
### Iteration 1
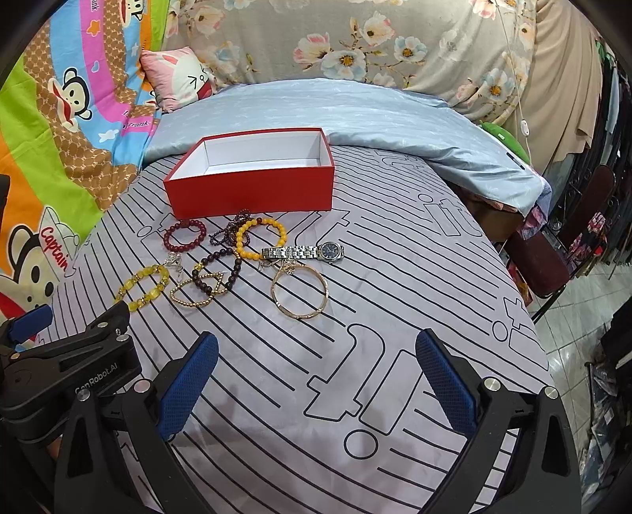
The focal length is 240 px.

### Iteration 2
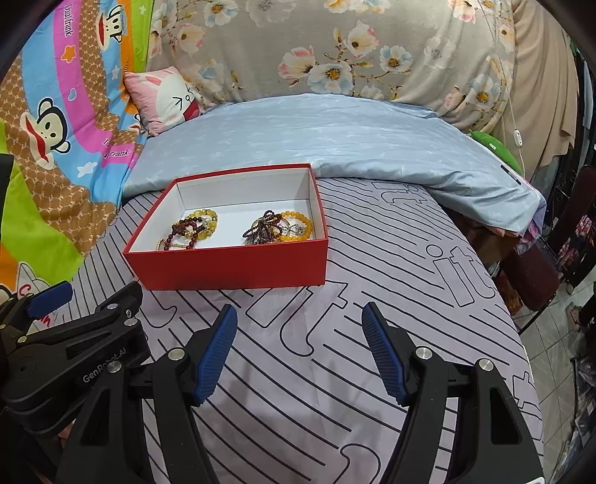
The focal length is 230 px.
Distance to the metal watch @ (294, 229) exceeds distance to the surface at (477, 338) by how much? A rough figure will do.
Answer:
139 mm
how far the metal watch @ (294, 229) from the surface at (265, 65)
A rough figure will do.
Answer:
1002 mm
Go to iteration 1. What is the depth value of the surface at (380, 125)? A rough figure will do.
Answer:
561 mm
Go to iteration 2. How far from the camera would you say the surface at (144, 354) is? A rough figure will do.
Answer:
94 mm
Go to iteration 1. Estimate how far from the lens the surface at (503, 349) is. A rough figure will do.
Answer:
194 mm
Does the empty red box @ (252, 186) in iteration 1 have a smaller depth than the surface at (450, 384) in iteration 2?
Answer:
no
